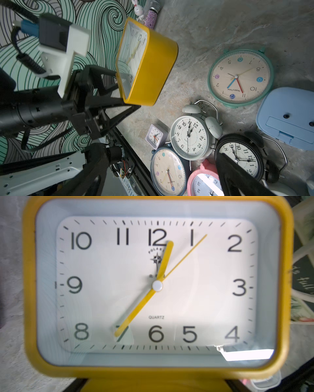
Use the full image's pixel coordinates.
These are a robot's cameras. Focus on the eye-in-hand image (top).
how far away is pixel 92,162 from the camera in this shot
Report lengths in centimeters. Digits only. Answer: 8.1
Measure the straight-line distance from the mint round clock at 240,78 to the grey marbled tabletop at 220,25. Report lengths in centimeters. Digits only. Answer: 17.4
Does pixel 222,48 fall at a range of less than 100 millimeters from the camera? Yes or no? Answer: No.
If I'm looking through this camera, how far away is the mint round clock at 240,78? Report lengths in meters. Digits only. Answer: 0.248
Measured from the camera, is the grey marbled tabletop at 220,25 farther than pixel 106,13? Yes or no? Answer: No.
